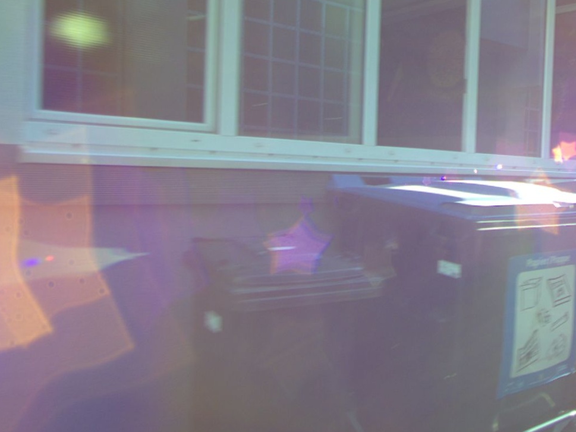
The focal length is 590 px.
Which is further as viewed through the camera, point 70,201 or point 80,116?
point 80,116

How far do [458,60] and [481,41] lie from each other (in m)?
11.1

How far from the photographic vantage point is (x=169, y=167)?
2588 millimetres

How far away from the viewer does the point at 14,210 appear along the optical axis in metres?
2.33

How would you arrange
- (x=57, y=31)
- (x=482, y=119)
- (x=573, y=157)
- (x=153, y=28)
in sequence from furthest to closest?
(x=573, y=157), (x=482, y=119), (x=153, y=28), (x=57, y=31)

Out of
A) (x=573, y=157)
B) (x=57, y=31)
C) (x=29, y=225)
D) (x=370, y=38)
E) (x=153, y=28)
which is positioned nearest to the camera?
(x=29, y=225)

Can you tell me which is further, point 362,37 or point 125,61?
point 362,37

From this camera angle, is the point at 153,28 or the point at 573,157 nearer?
the point at 153,28

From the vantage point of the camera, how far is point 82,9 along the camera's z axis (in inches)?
103

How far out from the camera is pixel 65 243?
95.1 inches

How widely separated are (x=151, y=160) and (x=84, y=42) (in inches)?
23.3

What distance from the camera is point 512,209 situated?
231 cm

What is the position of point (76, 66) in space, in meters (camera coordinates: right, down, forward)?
(-0.89, -0.62, 2.68)

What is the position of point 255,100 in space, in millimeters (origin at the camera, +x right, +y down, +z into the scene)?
(-159, -588, 3133)

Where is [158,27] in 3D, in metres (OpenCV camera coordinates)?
(-0.59, -0.85, 2.86)

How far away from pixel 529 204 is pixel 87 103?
6.47 ft

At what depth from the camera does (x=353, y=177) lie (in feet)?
9.86

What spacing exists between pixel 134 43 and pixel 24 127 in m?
0.65

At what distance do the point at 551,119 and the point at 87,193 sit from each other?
3.59 m

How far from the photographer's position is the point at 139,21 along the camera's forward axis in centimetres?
276

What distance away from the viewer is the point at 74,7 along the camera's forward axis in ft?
8.51

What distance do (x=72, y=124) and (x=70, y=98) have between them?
111mm

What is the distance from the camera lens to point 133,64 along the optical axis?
2.83 meters
